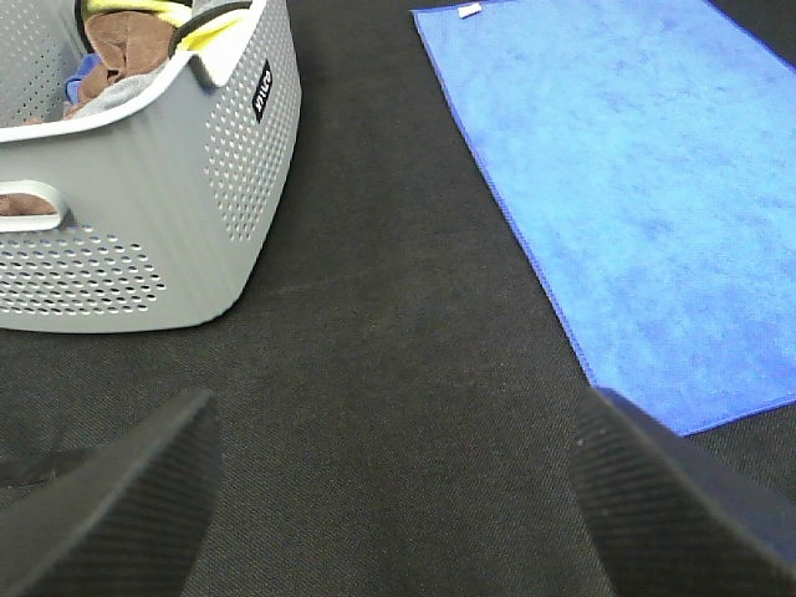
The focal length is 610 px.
1. side-to-side offset of the basket at [164, 183] from fingertips
(A) 130 mm right (B) 130 mm left
B
2. The basket at [164, 183] — how far ahead of the fingertips along the approach axis?
(A) 253 mm (B) 424 mm
A
